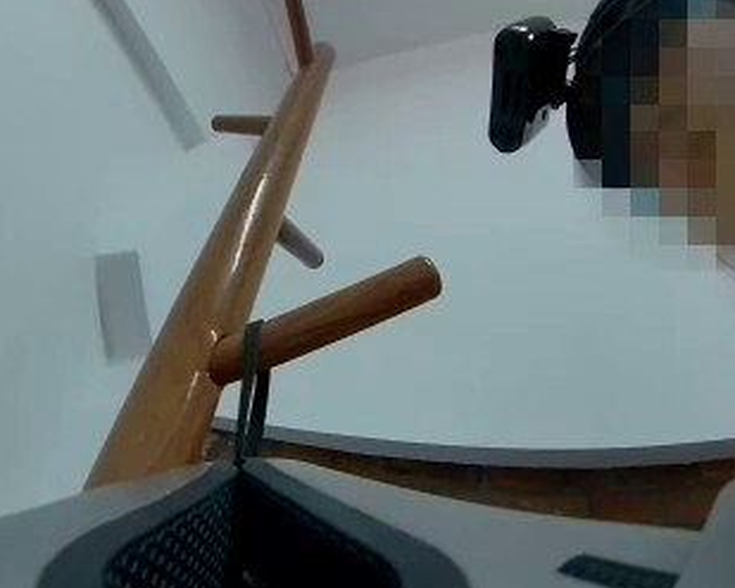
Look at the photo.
What's the camera depth reading for the peg at (331,320)? Write "none" for anything that's not in the picture. Somewhere near 138 mm.
Report the depth value at the surface at (507,470). 554 mm.
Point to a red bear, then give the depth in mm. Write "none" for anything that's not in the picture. none
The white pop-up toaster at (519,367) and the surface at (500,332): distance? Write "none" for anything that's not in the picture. none
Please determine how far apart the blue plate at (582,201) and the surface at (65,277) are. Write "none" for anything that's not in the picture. none
